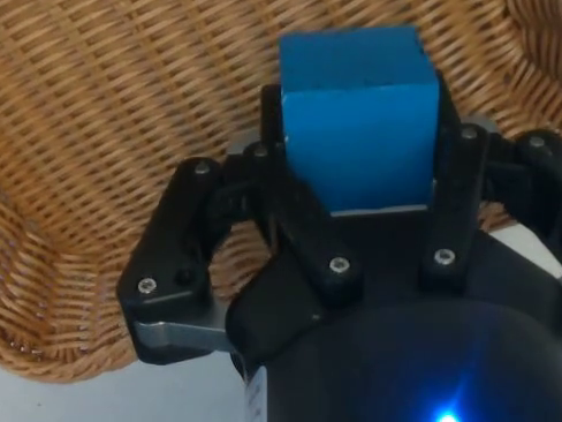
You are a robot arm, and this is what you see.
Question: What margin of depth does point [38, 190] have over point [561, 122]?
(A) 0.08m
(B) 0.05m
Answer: (B) 0.05m

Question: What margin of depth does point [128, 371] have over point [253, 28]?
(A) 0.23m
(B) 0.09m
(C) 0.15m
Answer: (C) 0.15m

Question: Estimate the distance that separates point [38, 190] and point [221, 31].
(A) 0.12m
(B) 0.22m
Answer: (A) 0.12m

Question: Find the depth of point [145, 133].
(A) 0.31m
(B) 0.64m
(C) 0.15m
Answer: (A) 0.31m

